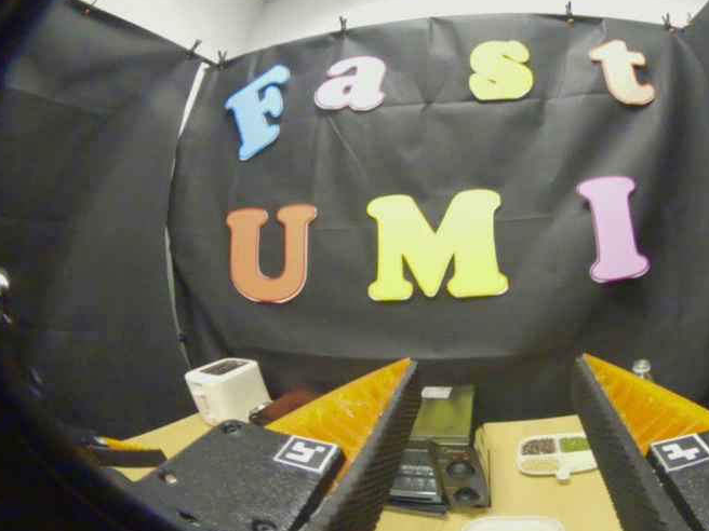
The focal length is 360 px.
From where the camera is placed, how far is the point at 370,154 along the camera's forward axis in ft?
3.22

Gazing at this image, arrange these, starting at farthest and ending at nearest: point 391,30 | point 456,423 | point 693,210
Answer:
point 391,30 → point 693,210 → point 456,423

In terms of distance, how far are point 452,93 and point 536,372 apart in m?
0.95

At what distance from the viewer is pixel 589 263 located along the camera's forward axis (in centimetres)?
70.8

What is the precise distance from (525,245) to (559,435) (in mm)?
541

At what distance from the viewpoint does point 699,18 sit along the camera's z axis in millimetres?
388

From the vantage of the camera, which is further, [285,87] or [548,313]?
[285,87]

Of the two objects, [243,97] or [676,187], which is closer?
[676,187]

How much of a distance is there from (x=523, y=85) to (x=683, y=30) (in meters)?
0.75

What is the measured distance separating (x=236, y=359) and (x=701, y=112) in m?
1.70

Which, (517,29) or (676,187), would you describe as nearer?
(676,187)

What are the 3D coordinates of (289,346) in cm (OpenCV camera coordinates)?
(-20.8, 26.7, 99.0)

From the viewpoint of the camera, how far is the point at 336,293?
0.96 metres

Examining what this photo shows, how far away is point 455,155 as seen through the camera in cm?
89.3

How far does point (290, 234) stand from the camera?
1.02 m

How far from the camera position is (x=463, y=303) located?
2.737 feet

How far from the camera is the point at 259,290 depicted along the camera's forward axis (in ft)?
3.40

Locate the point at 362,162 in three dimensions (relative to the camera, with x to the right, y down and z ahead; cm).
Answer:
(1.2, -33.9, 98.8)

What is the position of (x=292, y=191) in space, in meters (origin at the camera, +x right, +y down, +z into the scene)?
(-0.202, -0.244, 1.038)

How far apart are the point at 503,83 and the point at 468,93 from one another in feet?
0.38

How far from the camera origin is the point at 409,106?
37.77 inches

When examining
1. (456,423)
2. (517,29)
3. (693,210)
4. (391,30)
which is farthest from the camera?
(391,30)

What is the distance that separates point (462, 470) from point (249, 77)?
58.13 inches
